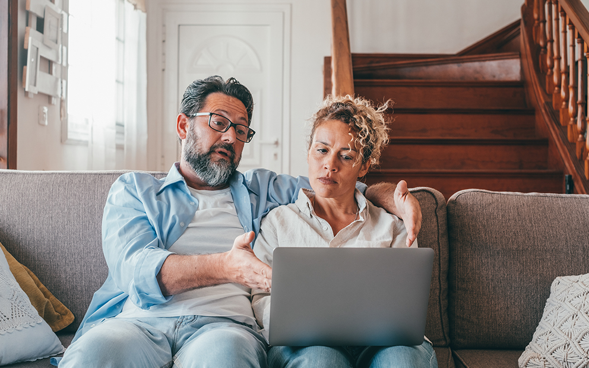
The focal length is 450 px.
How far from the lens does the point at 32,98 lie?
97.7 inches

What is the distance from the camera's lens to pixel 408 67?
3518 mm

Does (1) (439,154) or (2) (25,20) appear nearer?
(2) (25,20)

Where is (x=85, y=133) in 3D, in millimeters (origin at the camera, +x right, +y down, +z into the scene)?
(-1451, -349, 3098)

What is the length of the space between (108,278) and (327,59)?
2.61 metres

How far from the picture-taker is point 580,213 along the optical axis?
1.42 m

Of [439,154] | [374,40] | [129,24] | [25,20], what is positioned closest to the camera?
[25,20]

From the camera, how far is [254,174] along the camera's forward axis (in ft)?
4.86

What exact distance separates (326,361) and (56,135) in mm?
2485

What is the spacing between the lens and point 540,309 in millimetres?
1342

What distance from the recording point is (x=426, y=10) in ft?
13.7

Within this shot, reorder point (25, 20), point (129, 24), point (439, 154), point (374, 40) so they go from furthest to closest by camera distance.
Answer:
point (374, 40) > point (129, 24) > point (439, 154) > point (25, 20)

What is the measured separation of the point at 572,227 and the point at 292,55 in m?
3.14

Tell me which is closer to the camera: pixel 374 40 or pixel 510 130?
pixel 510 130

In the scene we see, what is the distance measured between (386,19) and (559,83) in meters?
1.88

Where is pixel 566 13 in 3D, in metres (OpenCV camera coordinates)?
(1.51, -0.95, 2.47)

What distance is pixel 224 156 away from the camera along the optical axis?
140 centimetres

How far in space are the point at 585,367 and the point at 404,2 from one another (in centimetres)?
377

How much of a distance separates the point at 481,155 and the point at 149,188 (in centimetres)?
218

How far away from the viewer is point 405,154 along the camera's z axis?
2.78m

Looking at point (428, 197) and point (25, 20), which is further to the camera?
point (25, 20)

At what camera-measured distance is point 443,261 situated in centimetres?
139

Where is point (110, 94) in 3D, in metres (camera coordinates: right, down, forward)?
(-1.34, -0.65, 3.23)
